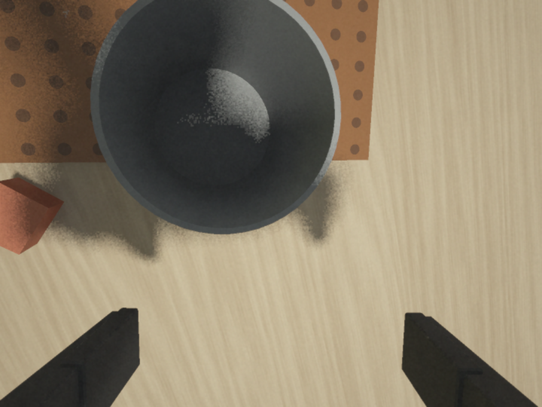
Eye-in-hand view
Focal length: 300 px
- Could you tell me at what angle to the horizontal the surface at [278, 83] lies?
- 88 degrees.
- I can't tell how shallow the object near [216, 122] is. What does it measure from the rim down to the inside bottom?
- 9 centimetres.
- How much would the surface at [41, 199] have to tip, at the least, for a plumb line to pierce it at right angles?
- 90 degrees.
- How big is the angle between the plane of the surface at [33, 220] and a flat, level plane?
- 0 degrees.
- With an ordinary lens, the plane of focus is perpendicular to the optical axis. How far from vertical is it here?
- 73 degrees.
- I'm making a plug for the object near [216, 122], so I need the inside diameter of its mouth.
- 7 centimetres.
